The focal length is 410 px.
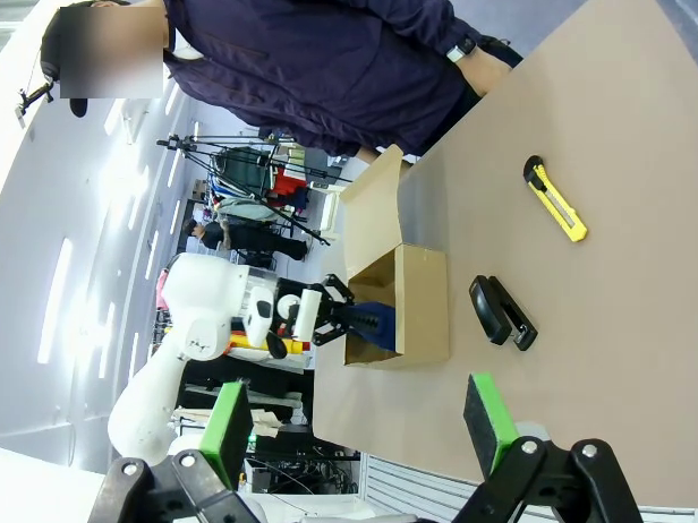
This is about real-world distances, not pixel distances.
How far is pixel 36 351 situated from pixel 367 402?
3.19m

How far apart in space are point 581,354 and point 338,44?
0.62 m

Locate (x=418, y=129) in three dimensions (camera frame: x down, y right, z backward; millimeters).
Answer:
(-279, 147, -832)

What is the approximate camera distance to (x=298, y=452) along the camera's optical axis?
89.62 inches

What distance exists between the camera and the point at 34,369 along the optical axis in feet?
8.50

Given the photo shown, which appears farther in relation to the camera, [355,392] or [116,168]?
[116,168]

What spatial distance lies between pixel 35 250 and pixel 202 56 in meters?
2.90

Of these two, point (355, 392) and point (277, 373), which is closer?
point (355, 392)

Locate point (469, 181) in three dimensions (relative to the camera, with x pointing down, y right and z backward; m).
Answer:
(-0.133, 0.199, -0.654)

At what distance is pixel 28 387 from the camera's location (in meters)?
2.47

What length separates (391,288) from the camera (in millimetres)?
852

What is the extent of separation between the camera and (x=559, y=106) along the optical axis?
0.47 m

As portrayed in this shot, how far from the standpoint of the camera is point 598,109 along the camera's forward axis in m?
0.41

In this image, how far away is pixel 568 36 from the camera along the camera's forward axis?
0.46 metres

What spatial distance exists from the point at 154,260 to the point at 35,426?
330.0 cm

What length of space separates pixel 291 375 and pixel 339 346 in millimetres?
1216

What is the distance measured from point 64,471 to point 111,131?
3.69 metres

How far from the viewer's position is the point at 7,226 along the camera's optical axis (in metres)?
2.12

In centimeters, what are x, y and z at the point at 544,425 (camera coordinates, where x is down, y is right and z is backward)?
(19.2, 23.1, -42.2)

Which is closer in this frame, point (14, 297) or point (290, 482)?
point (14, 297)

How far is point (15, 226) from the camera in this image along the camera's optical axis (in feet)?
7.31

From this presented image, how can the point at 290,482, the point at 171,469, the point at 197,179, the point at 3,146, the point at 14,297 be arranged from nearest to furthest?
the point at 171,469, the point at 3,146, the point at 14,297, the point at 290,482, the point at 197,179

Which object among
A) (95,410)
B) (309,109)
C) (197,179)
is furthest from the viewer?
(197,179)
